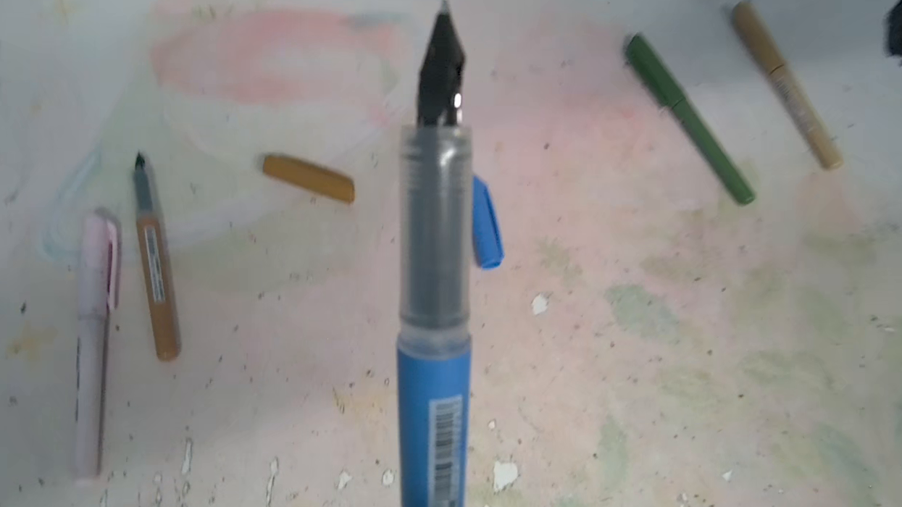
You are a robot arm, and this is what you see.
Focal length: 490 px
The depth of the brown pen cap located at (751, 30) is 14.7 in.
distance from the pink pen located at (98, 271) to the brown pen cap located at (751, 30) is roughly 18.8 in
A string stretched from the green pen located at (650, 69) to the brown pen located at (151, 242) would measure 13.7 in.
